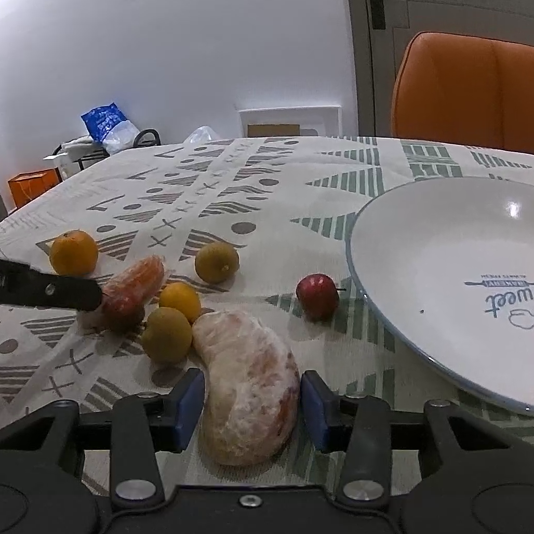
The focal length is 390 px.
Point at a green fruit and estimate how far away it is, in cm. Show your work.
Location: (217, 259)
Edges: (196, 272), (237, 252)
Apparent size = √((237 − 196)² + (272 − 252)²) = 46 px
True size ≈ 2.8 cm
Distance = focal length × true size ÷ apparent size = 390 × 2.8 ÷ 46 = 23.7 cm
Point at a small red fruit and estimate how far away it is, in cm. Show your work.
Location: (318, 299)
Edges: (311, 275), (325, 319)
Apparent size = √((325 − 311)² + (319 − 275)²) = 46 px
True size ≈ 2.4 cm
Distance = focal length × true size ÷ apparent size = 390 × 2.4 ÷ 46 = 20.3 cm
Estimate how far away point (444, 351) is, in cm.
16.5
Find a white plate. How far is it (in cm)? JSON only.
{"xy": [434, 250], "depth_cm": 22.7}
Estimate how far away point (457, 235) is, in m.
0.234
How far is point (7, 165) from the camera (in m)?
2.298
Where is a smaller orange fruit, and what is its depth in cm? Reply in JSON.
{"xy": [73, 253], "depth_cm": 26.6}
